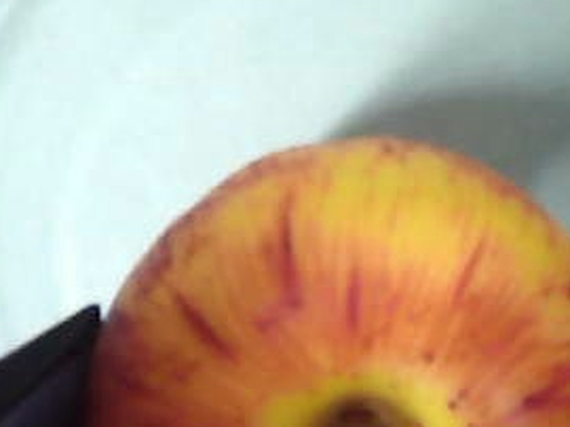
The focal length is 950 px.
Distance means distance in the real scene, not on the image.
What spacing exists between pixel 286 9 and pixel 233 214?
0.065 m

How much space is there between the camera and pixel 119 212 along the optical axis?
174mm

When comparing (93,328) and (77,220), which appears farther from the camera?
(77,220)

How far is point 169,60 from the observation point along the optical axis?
168 millimetres

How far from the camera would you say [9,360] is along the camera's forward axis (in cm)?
11.4

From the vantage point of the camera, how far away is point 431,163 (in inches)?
4.37

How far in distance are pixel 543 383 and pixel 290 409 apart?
0.028 metres

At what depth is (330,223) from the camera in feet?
0.346

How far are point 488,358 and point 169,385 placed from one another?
3.5 centimetres

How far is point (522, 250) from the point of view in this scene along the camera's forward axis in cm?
10.6

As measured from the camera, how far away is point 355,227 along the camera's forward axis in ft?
0.344

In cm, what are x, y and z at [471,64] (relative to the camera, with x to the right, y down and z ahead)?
(3.2, -2.6, 16.0)

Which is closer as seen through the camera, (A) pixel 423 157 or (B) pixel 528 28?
(A) pixel 423 157

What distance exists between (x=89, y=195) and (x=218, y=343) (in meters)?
0.077

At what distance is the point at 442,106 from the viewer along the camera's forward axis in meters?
0.163

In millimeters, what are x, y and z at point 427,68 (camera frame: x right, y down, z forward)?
(25, -25, 162)

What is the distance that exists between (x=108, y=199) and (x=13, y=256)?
2.0 cm

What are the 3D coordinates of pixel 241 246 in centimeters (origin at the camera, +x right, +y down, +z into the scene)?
(-0.5, 0.4, 10.7)

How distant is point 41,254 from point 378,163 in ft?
0.282

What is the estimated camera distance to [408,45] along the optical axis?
0.161 m

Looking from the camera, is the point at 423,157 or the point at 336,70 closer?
the point at 423,157
